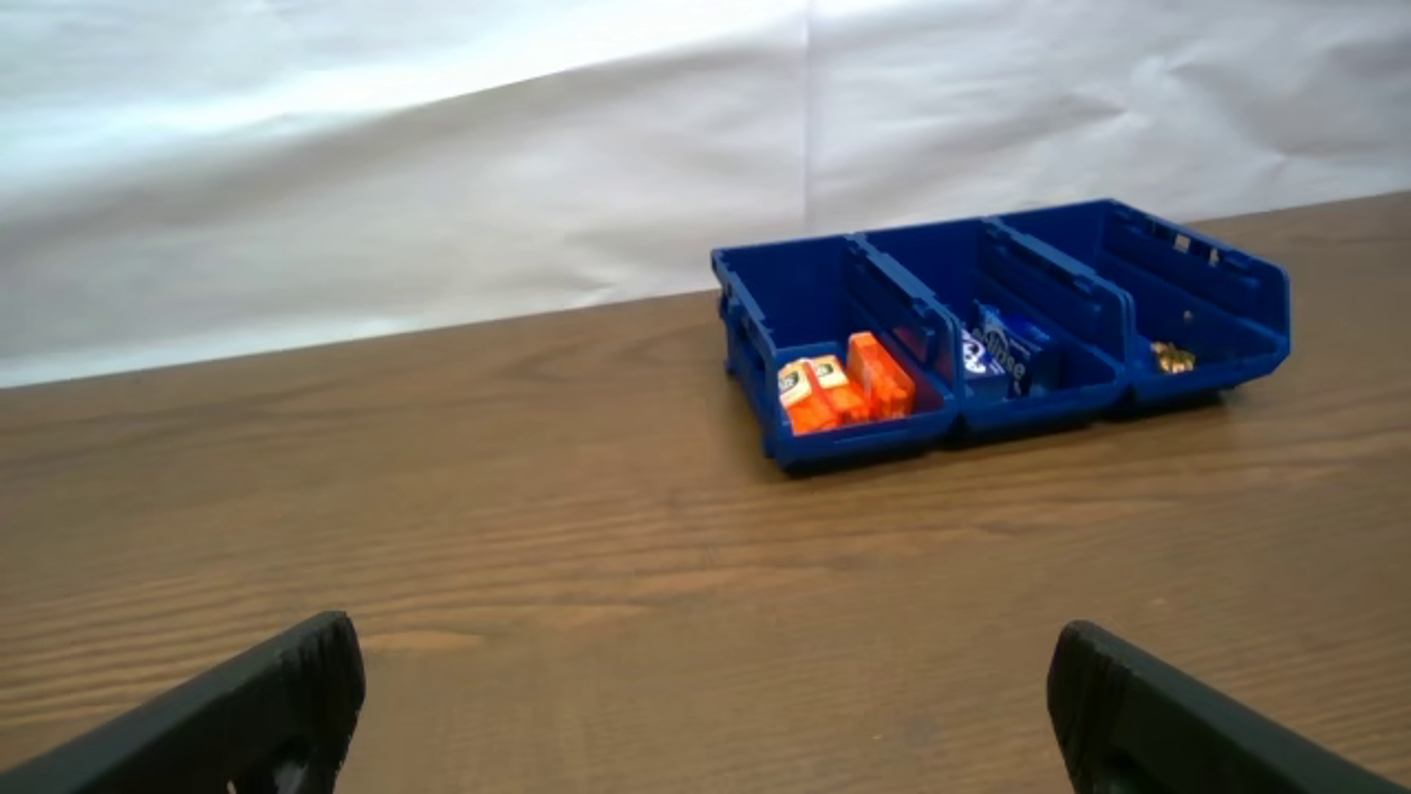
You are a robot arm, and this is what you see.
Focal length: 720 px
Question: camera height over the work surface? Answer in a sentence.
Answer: The camera is 251 millimetres above the work surface.

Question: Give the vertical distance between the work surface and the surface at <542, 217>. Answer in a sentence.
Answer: Relative to the work surface, the height of the surface at <542, 217> is 83 millimetres.

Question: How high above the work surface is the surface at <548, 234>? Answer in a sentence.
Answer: Measured up from the work surface, the surface at <548, 234> is at 69 millimetres.

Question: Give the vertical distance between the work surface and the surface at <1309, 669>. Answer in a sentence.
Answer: The surface at <1309, 669> is 0 millimetres above the work surface.

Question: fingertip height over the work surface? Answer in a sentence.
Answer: The fingertips are 170 millimetres off the work surface.

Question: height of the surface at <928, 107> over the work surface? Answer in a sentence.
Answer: Measured up from the work surface, the surface at <928, 107> is at 134 millimetres.

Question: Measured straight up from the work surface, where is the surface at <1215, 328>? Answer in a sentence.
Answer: Relative to the work surface, the height of the surface at <1215, 328> is 40 millimetres.

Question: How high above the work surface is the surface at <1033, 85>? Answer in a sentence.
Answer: Measured up from the work surface, the surface at <1033, 85> is at 142 millimetres.

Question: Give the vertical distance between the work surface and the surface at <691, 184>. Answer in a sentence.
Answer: Measured up from the work surface, the surface at <691, 184> is at 95 millimetres.

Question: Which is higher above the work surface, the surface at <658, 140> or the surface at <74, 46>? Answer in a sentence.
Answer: Of the surface at <658, 140> and the surface at <74, 46>, the surface at <74, 46> is higher.

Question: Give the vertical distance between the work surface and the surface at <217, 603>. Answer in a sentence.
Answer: Measured up from the work surface, the surface at <217, 603> is at 0 millimetres.

